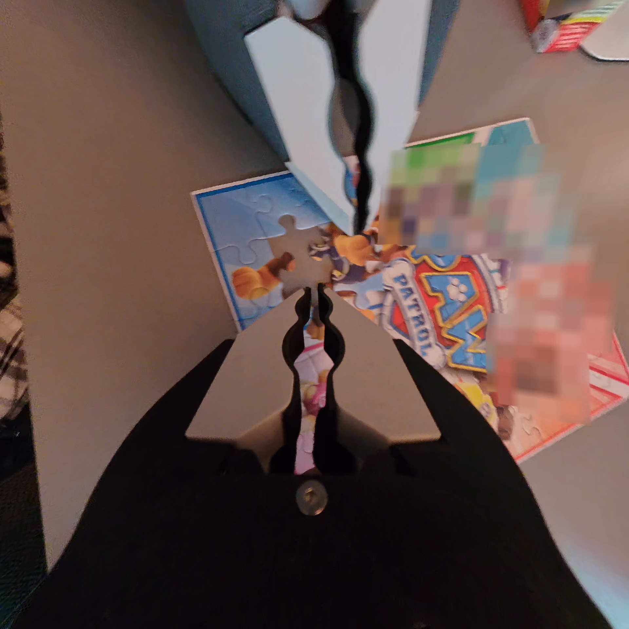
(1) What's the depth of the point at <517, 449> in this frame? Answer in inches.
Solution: I'd estimate 7.1 in.
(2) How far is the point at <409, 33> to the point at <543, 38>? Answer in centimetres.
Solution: Around 23.0 cm.
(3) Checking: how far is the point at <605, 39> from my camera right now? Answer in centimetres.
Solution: Its depth is about 23.5 cm.
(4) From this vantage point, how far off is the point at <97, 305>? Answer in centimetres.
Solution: It's 14.0 cm away.
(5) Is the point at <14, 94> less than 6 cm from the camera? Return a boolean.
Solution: false
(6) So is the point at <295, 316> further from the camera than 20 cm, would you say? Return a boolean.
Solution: false
